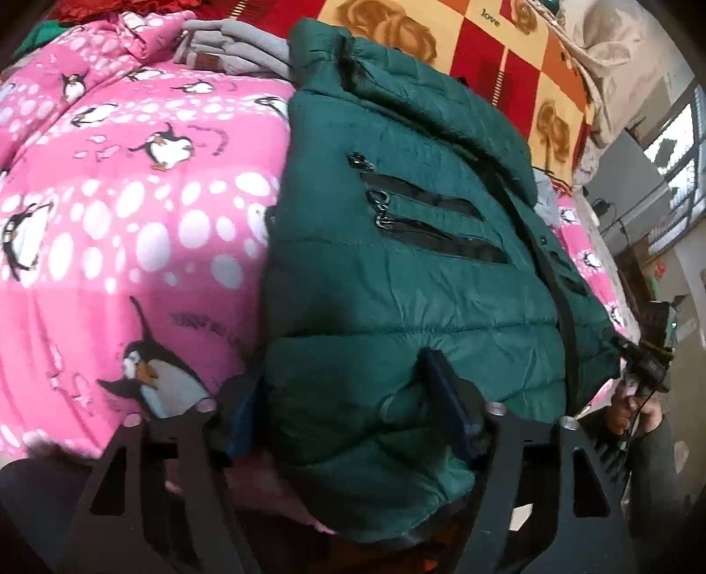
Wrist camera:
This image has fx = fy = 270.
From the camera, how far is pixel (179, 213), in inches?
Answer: About 4.3 inches
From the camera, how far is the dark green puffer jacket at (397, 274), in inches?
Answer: About 4.8 inches
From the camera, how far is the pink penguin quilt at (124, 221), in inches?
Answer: About 3.7 inches
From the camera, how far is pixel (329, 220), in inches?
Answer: About 4.9 inches
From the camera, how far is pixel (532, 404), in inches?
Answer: About 5.0 inches
